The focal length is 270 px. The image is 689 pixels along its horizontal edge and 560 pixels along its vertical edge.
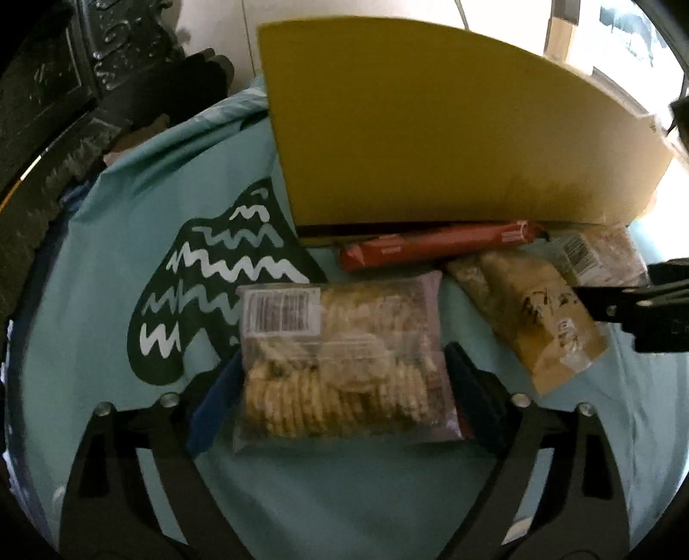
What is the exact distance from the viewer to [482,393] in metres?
0.073

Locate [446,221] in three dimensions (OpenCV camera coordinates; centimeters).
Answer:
(5.7, -2.9, 13.8)

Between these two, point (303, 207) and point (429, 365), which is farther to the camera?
point (303, 207)

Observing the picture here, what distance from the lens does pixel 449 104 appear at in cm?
8.3

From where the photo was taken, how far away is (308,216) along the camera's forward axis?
0.134 metres

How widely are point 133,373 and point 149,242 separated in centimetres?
10.4

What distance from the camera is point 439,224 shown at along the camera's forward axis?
140 mm

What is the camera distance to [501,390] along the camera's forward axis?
0.072 metres

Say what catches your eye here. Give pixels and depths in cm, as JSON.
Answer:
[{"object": "teal cloth", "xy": [128, 225], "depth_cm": 17.9}, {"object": "red bar", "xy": [434, 249], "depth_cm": 12.3}, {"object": "brown packet", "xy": [534, 309], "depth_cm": 9.2}]

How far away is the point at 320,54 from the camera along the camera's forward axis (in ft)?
0.220

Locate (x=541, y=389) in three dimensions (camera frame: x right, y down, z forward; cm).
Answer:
(7.5, 4.3, 7.2)

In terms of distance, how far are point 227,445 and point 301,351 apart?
0.062 m

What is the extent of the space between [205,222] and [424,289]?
149 mm

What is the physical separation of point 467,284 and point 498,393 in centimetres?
6.9

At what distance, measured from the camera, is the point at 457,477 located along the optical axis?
82mm

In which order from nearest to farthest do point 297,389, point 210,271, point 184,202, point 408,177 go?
1. point 297,389
2. point 408,177
3. point 210,271
4. point 184,202

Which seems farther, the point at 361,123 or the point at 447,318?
the point at 447,318

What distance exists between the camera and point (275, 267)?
0.482ft
